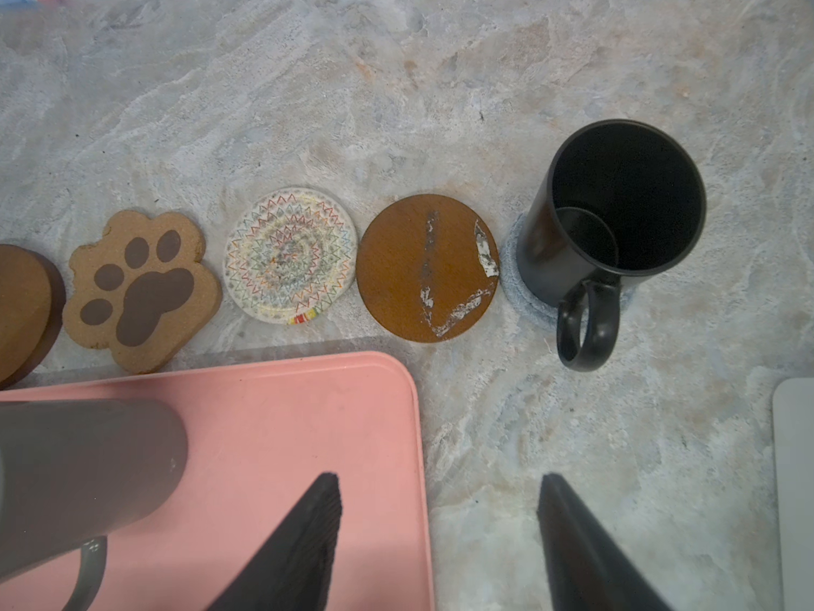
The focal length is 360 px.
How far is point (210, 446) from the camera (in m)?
0.261
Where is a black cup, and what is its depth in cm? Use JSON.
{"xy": [616, 216], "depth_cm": 26.2}
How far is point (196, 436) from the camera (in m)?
0.263
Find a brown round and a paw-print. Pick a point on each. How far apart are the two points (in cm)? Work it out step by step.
Brown round: at (428, 255), depth ≈ 27.8 cm
Paw-print: at (147, 298), depth ≈ 28.3 cm
Difference across the image ≈ 22.0 cm
Depth difference = 28.3 − 27.8 = 0.5 cm
Total distance = √(difference across the image² + depth difference²) = √(22.0² + 0.5²) = 22.0 cm
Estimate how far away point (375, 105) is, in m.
0.323
